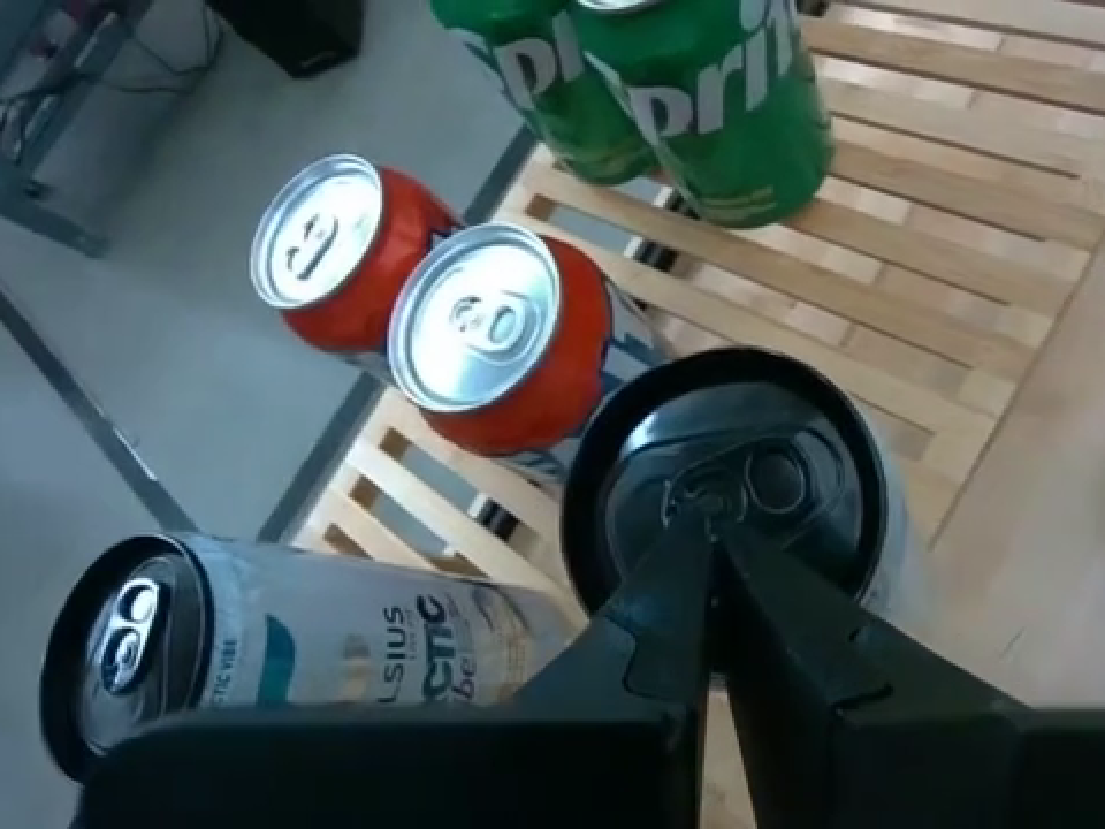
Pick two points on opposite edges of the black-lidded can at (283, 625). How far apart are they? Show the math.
Physical span ~ 12.7 cm
Endpoints: (41, 671), (498, 585)
Span in the image = sqrt((498 - 41)**2 + (671 - 585)**2) = 465 px
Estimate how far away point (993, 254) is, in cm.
27.0
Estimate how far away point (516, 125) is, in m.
1.80
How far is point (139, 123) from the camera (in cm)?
253.3
